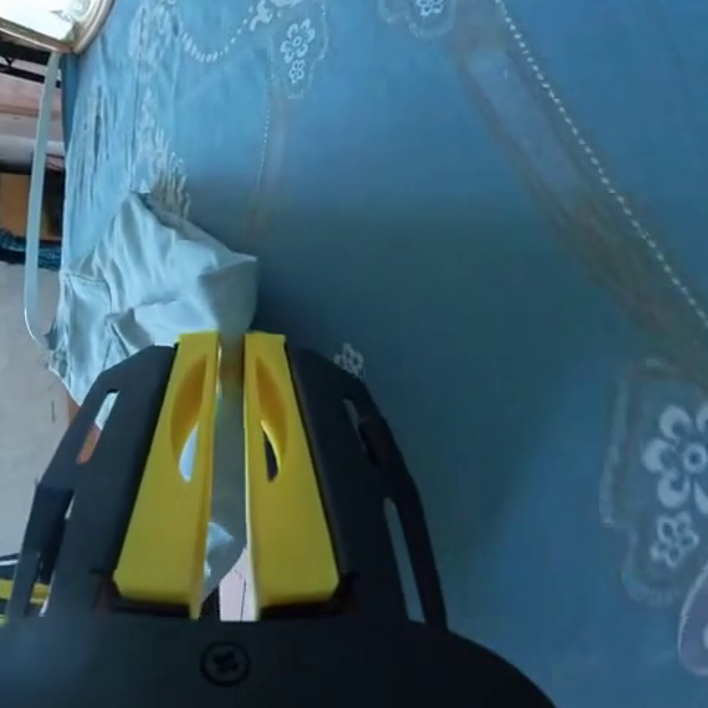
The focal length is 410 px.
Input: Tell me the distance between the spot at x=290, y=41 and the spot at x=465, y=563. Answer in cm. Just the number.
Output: 49.3
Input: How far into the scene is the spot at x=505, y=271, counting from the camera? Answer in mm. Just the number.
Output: 248
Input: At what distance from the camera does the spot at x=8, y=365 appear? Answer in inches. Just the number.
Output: 124.2
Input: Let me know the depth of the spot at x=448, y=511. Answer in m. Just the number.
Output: 0.276
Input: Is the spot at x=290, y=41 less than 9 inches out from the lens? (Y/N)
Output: N
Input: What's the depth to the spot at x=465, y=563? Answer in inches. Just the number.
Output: 10.4
